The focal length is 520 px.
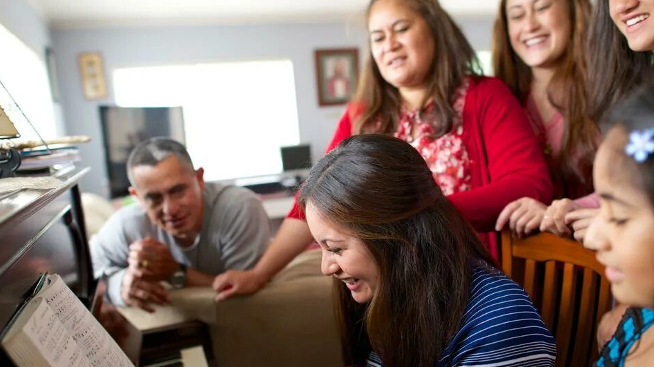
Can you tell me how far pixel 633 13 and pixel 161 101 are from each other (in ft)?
18.4

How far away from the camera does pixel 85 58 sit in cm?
574

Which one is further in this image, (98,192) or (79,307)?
(98,192)

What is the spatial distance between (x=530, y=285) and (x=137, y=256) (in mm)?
1073

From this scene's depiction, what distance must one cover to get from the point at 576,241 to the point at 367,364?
1.84 feet

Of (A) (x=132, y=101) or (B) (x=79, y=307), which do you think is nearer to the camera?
(B) (x=79, y=307)

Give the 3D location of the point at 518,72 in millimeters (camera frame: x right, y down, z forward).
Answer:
(625, -362, 1687)

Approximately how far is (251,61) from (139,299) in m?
5.08

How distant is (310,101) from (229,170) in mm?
1300

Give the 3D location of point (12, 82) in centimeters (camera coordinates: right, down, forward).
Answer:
(-212, -68, 360)

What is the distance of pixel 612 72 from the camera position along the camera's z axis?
1.32 meters

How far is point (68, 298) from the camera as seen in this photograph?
3.04 feet

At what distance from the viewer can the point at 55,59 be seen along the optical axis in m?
5.66

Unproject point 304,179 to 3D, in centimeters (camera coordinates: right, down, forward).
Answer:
(-5, -1, 116)

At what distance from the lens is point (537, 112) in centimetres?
162

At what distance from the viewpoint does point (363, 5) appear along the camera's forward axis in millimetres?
5894

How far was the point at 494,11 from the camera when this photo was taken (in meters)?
6.84

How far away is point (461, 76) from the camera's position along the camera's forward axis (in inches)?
60.1

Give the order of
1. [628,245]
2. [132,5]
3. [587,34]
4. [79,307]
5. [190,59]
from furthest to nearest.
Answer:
[190,59] → [132,5] → [587,34] → [79,307] → [628,245]

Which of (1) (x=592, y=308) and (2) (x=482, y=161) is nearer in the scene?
(1) (x=592, y=308)

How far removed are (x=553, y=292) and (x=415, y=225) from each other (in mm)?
394

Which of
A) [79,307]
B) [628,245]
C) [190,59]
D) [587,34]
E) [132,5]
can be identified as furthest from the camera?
[190,59]

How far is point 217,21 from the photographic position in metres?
6.04
